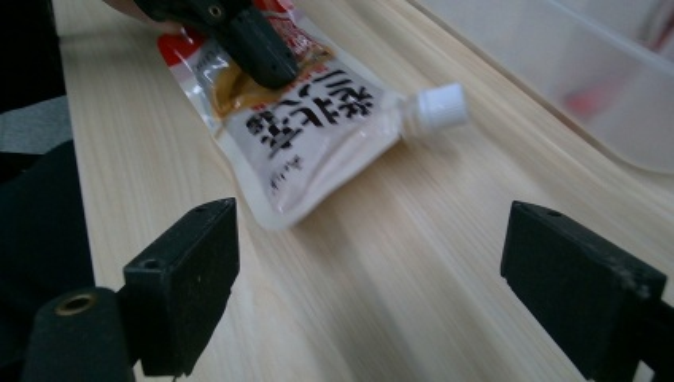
(1) What's the spatial distance between the point at (636, 126) and the point at (442, 23) in inches? Round it. Number only.
Solution: 4
(2) What is the depth value of the point at (636, 126) in inches? Round it. Number only.
Solution: 5
(3) Measure the point at (333, 171) to the point at (398, 292), straight line. Give it in inches. Round it. Number only.
Solution: 2
(4) Camera distance of the point at (398, 292) in inches? Round it. Number only.
Solution: 5
(5) depth of the point at (442, 23)
Give it in inches. Round it. Number only.
Solution: 8
(6) which is nearer, the point at (649, 207) or the point at (150, 19)
Solution: point at (649, 207)
